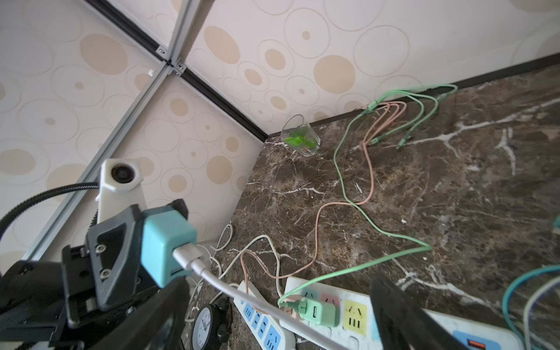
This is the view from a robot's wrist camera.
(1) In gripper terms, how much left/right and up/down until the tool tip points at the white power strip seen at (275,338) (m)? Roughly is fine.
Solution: About 0.01 m to the left and 0.31 m down.
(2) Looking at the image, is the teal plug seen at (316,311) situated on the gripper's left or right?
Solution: It's right for the teal plug seen at (316,311).
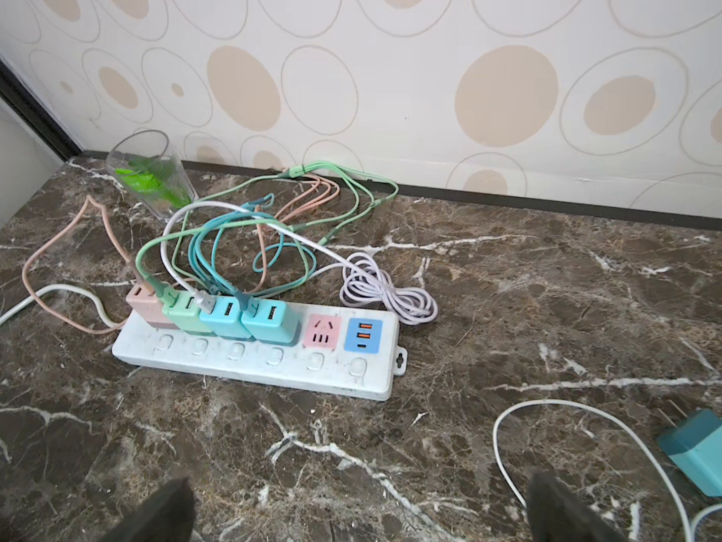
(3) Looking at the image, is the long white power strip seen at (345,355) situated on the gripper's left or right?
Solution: It's left for the long white power strip seen at (345,355).
